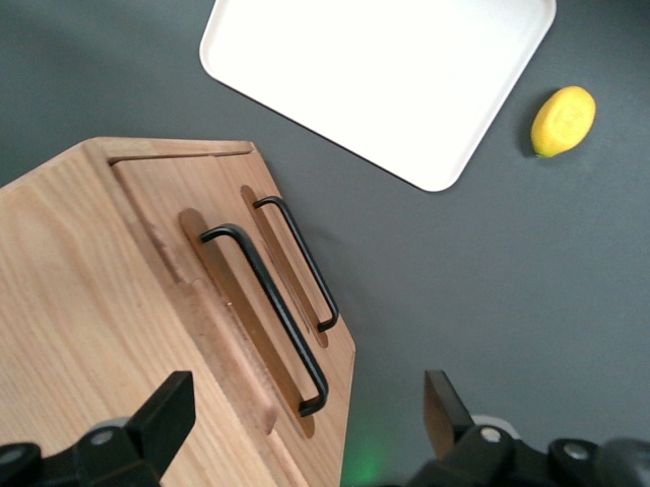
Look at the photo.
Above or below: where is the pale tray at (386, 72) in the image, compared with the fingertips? above
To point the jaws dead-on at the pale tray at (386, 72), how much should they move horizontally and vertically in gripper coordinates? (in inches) 3.1 inches to the right, 8.9 inches up
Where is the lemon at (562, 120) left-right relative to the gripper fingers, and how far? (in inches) 10.9 inches to the right
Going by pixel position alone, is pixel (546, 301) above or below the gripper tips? above
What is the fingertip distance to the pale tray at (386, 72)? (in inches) 17.4 inches
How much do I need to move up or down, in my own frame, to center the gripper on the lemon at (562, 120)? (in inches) 6.2 inches up
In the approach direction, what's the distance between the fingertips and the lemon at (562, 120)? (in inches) 12.5 inches
